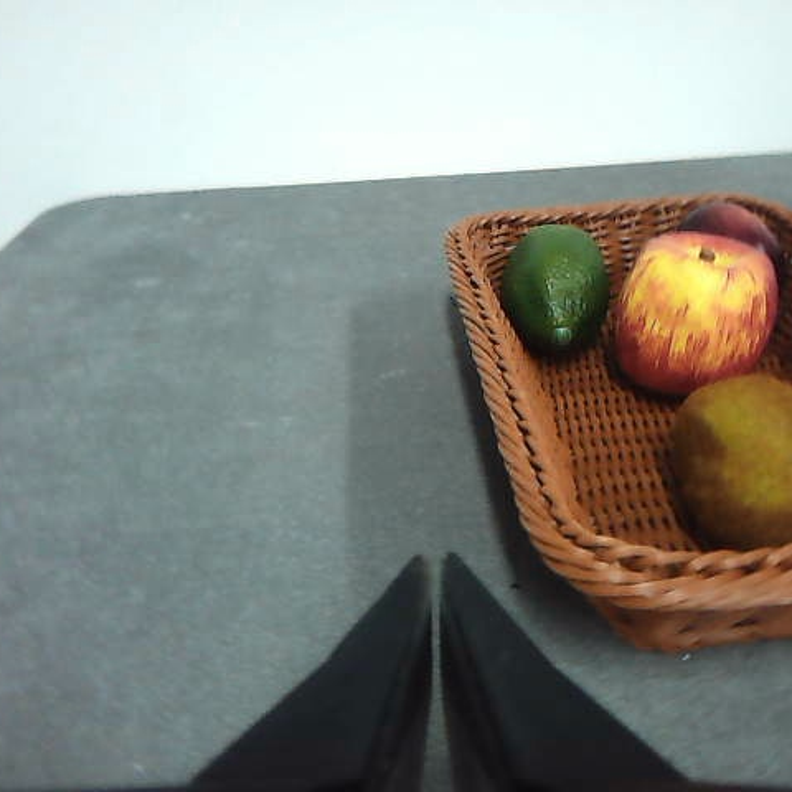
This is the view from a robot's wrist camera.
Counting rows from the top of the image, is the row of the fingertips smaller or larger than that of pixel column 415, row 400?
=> larger
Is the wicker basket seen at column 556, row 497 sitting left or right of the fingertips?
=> right
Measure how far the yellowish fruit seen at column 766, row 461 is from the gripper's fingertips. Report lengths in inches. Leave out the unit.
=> 6.6
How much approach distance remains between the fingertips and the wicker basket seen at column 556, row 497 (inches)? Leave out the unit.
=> 3.6
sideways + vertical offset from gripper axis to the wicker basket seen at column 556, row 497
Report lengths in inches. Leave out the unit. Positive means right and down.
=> (1.4, 1.4)
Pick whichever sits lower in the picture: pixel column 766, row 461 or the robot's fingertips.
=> the robot's fingertips
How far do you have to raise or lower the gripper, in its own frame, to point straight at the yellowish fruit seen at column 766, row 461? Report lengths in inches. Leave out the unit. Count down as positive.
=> 1.4
